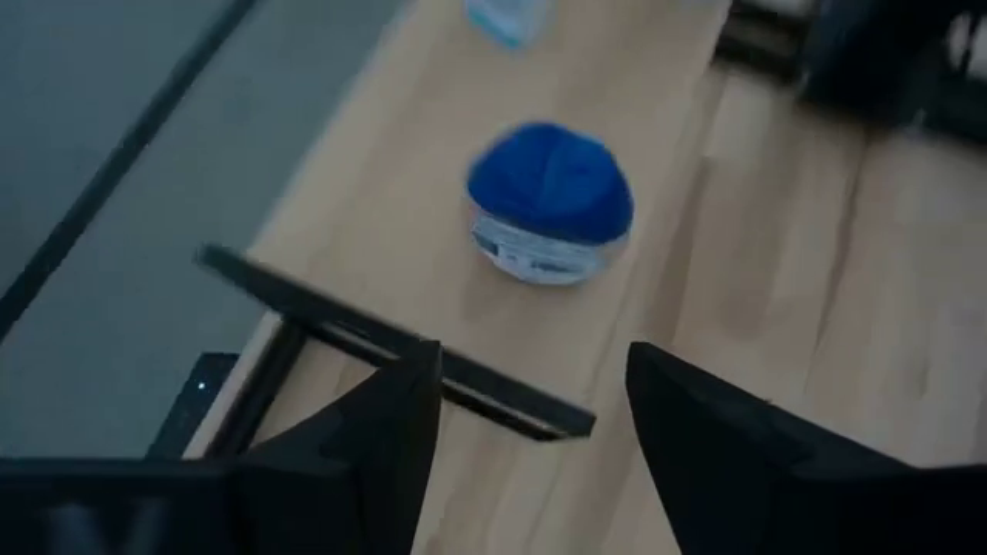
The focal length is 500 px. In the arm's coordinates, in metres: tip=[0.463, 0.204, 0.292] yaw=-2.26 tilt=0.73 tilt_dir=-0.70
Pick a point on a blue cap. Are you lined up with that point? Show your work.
Blue cap: pixel (546, 184)
Spot straight below the gripper: (510, 450)
Error right in the image ~ 0.010 m
Error up in the image ~ 0.084 m
Image right, in the arm's axes = (cos(yaw), sin(yaw)) = (cos(-2.26), sin(-2.26)) = (-0.636, -0.772)
Image up, in the arm's axes = (-sin(yaw), cos(yaw)) = (0.772, -0.636)
Move = error right * image right + error up * image up = 0.010 * (-0.636, -0.772) + 0.084 * (0.772, -0.636) = (0.058, -0.061) m
Goal = tip + move = (0.463, 0.204) + (0.058, -0.061) = (0.521, 0.143) m
Distance to move = sqrt(0.058**2 + (-0.061)**2) = 0.084 m
Lined up (within 0.02 m)? 0.084 >= 0.02, so no
